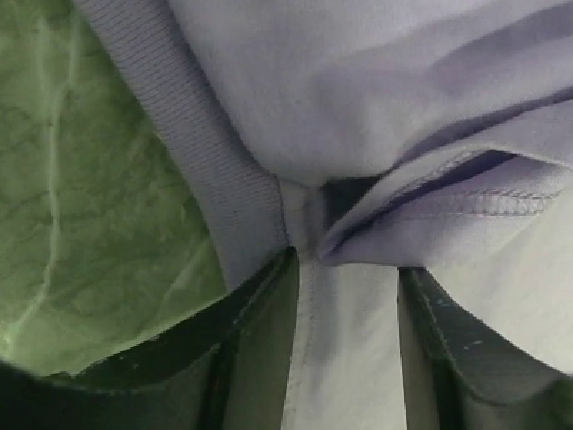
The distance separating the cloth located at x=462, y=47 from the fingertips is 6.5cm.
